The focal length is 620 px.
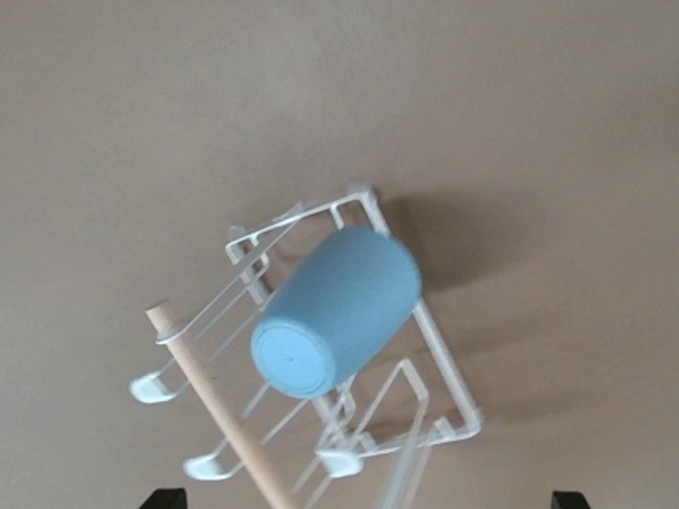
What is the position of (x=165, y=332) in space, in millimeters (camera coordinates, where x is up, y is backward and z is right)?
(-42, -339, -92)

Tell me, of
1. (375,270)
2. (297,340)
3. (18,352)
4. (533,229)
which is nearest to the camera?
(297,340)

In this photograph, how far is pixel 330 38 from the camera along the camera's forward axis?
42.1 cm

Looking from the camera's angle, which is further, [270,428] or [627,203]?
[270,428]

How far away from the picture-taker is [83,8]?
1.573 ft

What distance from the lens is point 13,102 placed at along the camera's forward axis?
541 mm

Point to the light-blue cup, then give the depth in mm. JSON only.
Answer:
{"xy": [337, 308], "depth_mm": 336}

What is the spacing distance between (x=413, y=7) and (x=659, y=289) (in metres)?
0.252

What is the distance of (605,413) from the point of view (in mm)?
463

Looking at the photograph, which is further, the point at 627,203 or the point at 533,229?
the point at 533,229

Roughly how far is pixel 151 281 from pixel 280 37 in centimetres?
25.6

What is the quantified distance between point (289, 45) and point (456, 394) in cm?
29.6

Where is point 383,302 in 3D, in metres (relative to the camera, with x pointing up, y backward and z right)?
(-0.029, -0.363, 0.026)

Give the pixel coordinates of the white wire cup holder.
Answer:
(435, 392)

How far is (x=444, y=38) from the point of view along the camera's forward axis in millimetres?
394

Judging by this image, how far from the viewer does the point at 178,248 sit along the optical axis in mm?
546

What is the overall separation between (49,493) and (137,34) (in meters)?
0.595

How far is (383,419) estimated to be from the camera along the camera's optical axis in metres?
0.548

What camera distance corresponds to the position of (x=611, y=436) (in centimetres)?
47.0
